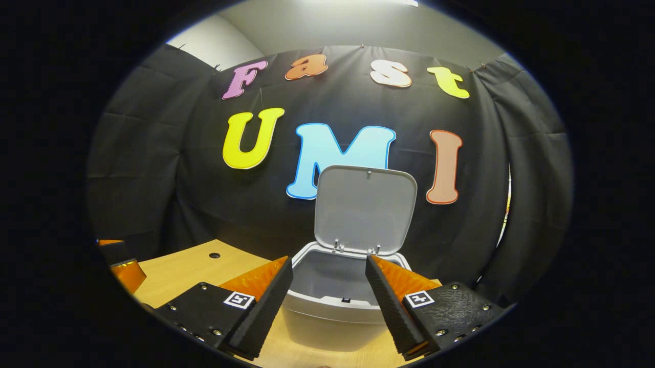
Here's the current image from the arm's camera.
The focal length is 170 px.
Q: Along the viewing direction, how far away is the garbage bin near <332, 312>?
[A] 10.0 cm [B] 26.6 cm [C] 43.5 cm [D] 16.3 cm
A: [D] 16.3 cm
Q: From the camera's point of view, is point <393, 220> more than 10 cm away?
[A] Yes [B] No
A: [A] Yes
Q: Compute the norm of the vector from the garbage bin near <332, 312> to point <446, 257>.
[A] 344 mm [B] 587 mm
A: [B] 587 mm
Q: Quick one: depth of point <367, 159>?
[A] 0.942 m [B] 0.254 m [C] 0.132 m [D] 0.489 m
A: [D] 0.489 m
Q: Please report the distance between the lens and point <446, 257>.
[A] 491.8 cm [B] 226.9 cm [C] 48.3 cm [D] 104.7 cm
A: [C] 48.3 cm
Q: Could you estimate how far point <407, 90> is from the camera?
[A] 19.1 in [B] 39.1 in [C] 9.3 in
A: [A] 19.1 in
